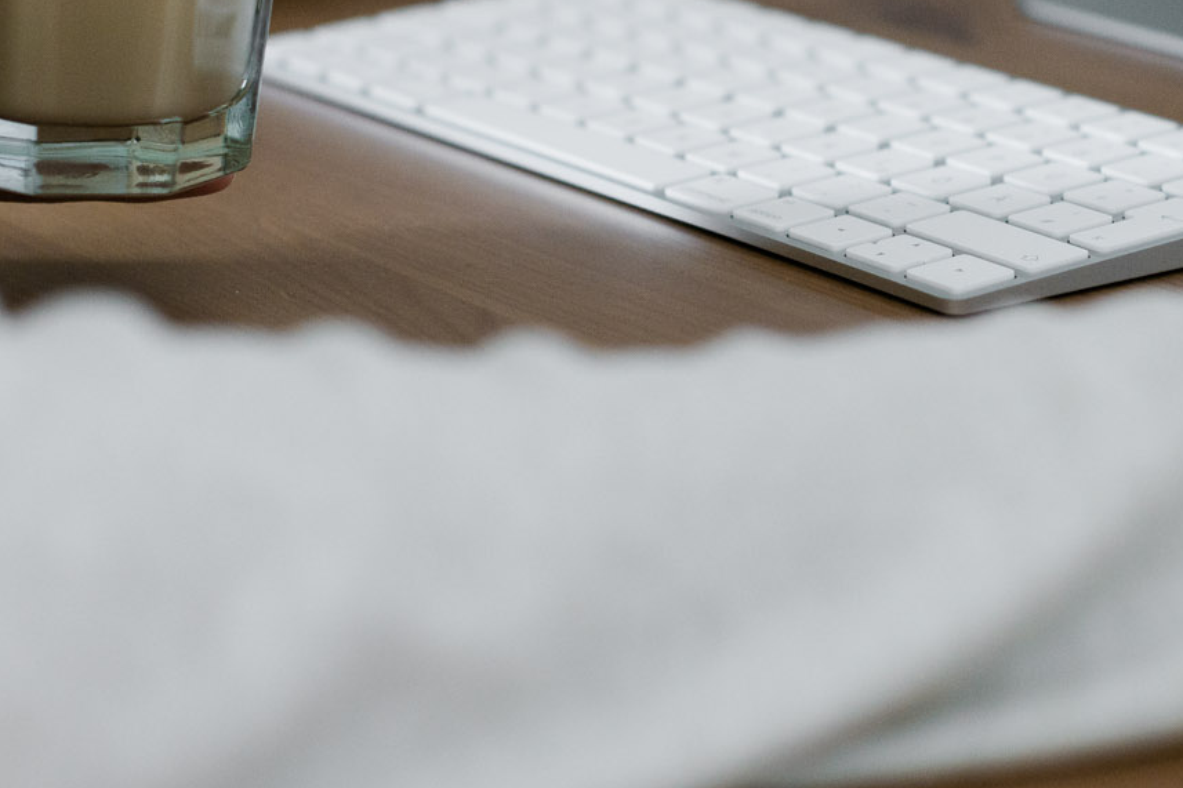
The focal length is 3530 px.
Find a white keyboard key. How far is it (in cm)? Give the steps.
Location: (565, 141)
Endpoints: (429, 102), (700, 174)
Size in pixels = √((700 - 429)² + (174 - 102)²) = 280 px
True size ≈ 6.3 cm
Depth = focal length · true size / size in pixels = 3530 · 6.3 / 280 = 79.4 cm
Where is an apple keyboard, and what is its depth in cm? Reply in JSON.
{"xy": [802, 133], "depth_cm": 80.7}
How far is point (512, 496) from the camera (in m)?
0.56
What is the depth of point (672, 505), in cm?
56.8
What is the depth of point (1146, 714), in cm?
57.9
